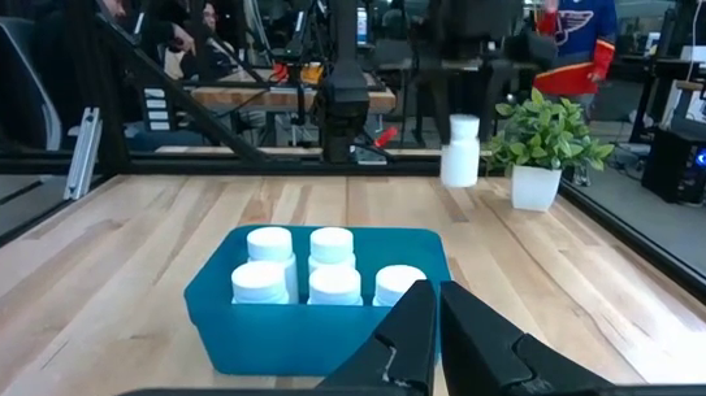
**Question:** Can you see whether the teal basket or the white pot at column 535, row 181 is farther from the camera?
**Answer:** the white pot

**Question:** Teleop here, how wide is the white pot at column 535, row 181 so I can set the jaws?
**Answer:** around 6.2 centimeters

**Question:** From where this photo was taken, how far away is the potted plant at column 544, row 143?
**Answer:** around 57.6 centimeters

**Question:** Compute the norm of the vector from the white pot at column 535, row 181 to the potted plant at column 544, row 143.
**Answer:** around 5.4 centimeters

